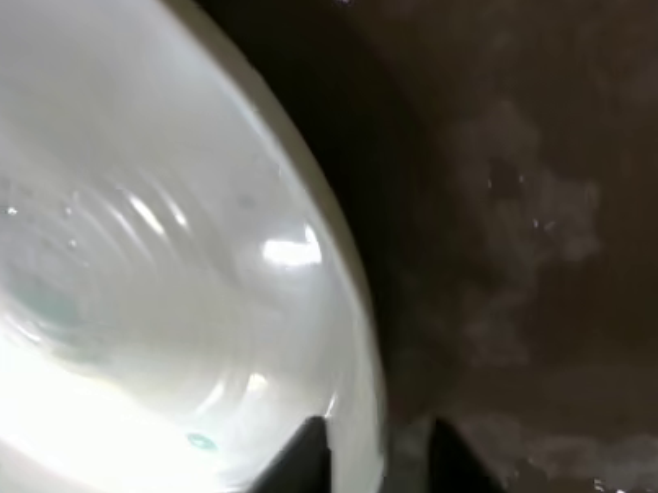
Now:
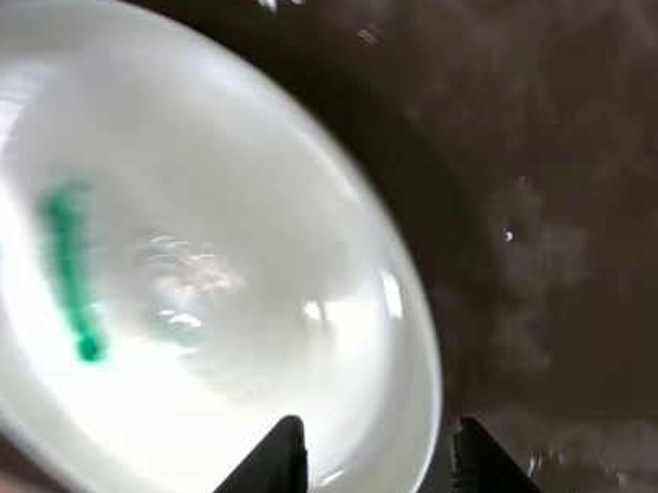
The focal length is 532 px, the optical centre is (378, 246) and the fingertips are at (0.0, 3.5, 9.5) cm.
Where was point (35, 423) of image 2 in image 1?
out of view
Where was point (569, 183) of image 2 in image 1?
[580, 111]
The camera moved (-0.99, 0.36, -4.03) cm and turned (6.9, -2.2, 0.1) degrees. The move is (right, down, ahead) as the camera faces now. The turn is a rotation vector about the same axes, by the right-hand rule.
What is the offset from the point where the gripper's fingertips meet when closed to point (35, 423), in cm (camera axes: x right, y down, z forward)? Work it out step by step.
Same point in image 1: out of view, so can't triangulate
Depth by eye ≈ 21.9 cm
Right of the camera ≈ -14.3 cm
Down from the camera ≈ 7.4 cm
From the fingertips = (right, down, depth) - fingertips = (-14.3, 7.4, 21.9) - (0.0, 3.5, 9.5) = (-14.3, 3.9, 12.4) cm
Is that point where the fingertips would close? no
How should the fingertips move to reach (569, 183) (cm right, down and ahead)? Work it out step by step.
Same point in image 1: (580, 111)
Lens distortion: small
Without the rotation = (580, 111) rotated by (-6.9, 2.2, -0.1) degrees = (599, 176)
Parallax in x = 599 - 569 = 30 px
Pixels from centre = 599 - 378 = 221 px
Depth = (focal length × move right - pixels from centre × move ahead) / parallax = (532 × (-0.99) - 221 × (-4.03)) / 30 = (-526.68 - (-890.63)) / 30 = 363.95 / 30 = 12.1 cm
Right of the camera = (x - centre x) × depth / focal length = (569 - 378) × 12.1 / 532 = 4.3 cm
Down from the camera = (y - centre y) × depth / focal length = (183 - 246) × 12.1 / 532 = -1.4 cm
From the fingertips = (right, down, depth) - fingertips = (4.3, -1.4, 12.1) - (0.0, 3.5, 9.5) = (4.3, -4.9, 2.6) cm
Is that point where the fingertips would close? no
